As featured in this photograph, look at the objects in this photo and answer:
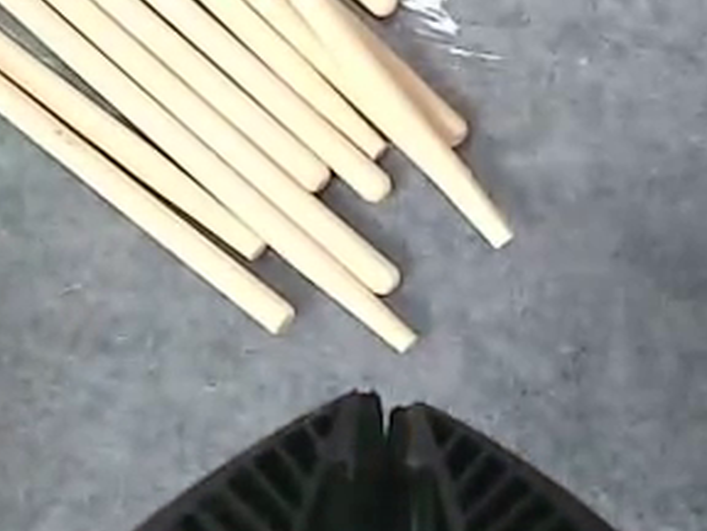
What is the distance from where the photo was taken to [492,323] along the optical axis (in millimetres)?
191

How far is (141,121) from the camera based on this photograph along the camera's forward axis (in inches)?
8.13

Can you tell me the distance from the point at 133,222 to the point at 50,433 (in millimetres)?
40

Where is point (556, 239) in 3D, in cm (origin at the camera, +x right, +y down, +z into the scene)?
(3.5, -0.4, 19.0)

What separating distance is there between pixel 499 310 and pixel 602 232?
0.89 inches

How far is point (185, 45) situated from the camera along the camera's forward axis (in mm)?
206

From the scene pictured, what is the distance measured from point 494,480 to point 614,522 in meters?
0.072

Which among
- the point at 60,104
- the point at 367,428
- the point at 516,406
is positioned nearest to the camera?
the point at 367,428

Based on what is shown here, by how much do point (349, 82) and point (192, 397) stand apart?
0.205ft

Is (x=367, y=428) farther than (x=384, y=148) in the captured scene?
No

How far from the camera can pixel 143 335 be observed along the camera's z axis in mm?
205

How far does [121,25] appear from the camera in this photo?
0.209 meters

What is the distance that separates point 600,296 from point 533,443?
2.8 cm

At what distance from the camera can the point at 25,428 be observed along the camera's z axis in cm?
20.8

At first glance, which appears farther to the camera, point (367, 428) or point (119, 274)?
point (119, 274)

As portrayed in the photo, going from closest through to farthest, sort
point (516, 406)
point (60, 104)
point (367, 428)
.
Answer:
point (367, 428) → point (516, 406) → point (60, 104)

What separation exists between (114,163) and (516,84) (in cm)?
7.5

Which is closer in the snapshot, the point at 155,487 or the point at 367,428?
the point at 367,428

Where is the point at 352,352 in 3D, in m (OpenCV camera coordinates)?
(0.000, 0.015, 0.196)

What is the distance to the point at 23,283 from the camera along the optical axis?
0.211 metres

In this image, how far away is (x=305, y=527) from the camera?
0.111m

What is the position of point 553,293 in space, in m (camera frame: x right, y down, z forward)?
(0.035, 0.005, 0.189)

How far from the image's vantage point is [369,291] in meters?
0.195
